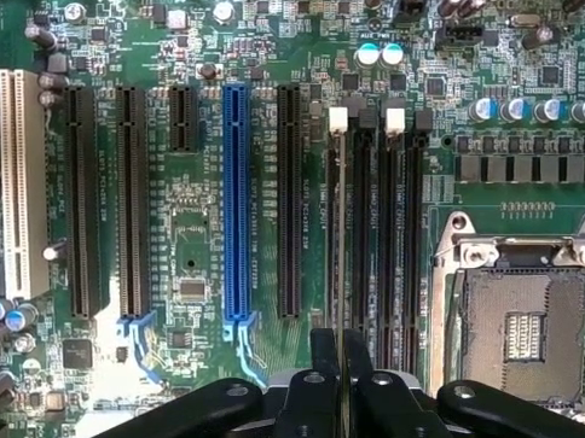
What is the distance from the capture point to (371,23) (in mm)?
182

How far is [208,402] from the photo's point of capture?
9.8 cm

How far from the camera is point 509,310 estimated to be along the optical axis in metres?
0.191

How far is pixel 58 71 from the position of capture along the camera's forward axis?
18.4 centimetres

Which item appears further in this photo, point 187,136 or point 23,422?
point 23,422

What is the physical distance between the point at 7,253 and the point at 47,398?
0.065 m

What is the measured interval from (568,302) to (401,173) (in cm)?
8.6

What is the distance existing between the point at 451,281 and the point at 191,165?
0.373 feet

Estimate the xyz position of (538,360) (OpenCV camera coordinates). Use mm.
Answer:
(100, 58, 193)

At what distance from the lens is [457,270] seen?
0.189 m

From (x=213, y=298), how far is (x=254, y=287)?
17 mm

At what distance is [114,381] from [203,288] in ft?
0.177

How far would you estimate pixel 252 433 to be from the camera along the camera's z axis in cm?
9.7

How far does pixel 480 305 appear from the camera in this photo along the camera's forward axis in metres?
0.191

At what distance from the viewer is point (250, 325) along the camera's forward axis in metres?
0.184

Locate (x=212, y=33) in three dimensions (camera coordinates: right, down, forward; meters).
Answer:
(-0.032, -0.073, 0.184)

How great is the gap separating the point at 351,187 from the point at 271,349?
73mm

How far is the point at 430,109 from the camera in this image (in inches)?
6.59

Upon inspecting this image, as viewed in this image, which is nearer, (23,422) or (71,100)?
(71,100)

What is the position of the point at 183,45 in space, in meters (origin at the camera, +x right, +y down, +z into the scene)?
(-0.043, -0.068, 0.184)
